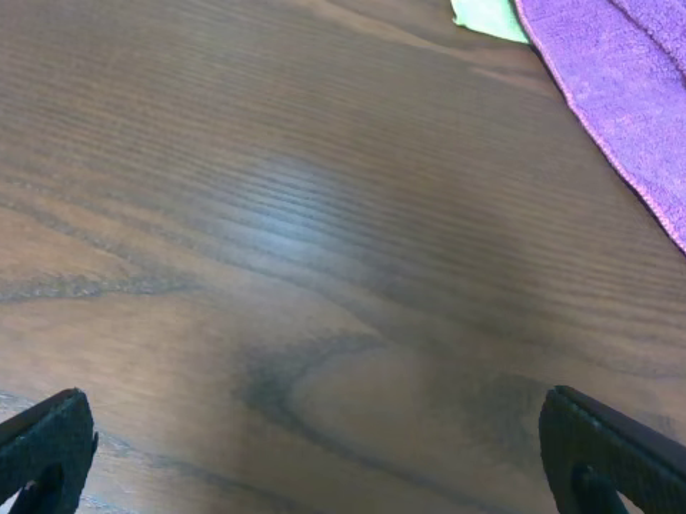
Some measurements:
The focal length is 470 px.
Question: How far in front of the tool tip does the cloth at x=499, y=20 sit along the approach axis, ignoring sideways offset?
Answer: 26.2 centimetres

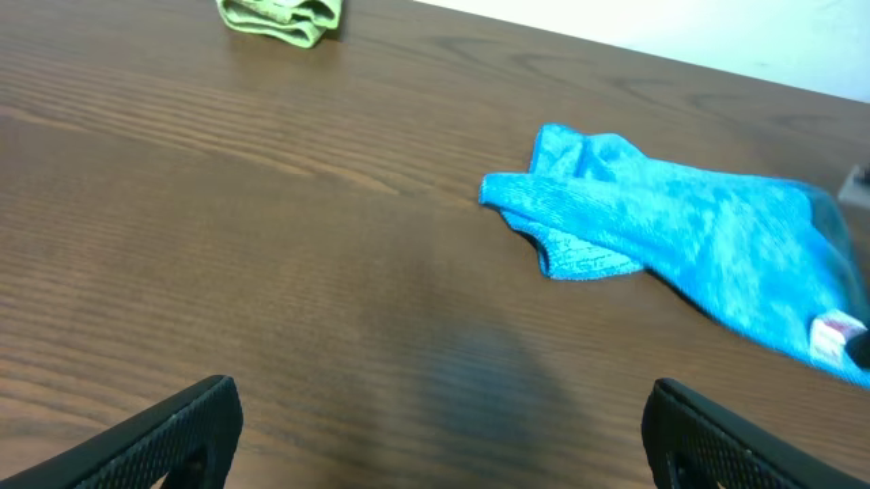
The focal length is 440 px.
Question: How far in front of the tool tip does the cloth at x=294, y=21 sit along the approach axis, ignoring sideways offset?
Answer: 38.7 centimetres

